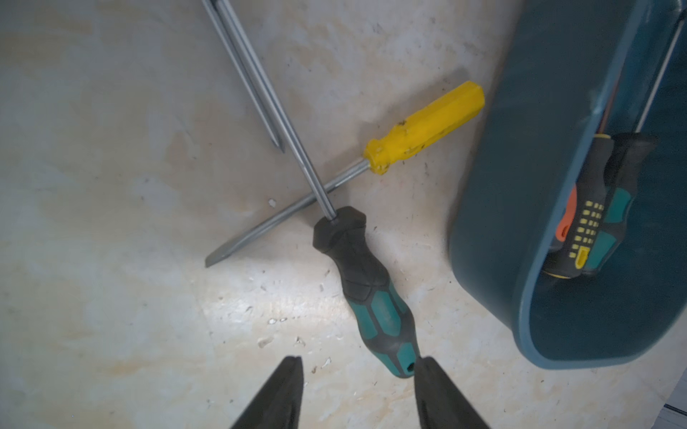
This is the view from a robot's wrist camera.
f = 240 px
**From where the camera sits, does the spot at x=386, y=343 lie nearer than the spot at x=418, y=291? Return a boolean.**
True

**How far apart are the spot at x=247, y=102 and the spot at x=206, y=295 in real space, point to point, in centimeters? Round it. Leave out the unit.**
9

**Guess how far the spot at x=206, y=295 is from the lens. (in centimeters) Round it. Leave out the unit.**
12

**I'd like to know which is nearer the camera: the spot at x=247, y=102 or the spot at x=414, y=266.**
spot at x=247, y=102

**I want to know how far the spot at x=170, y=39 is from the spot at x=418, y=291. (in centimeters) Round it. Leave out the unit.**
17

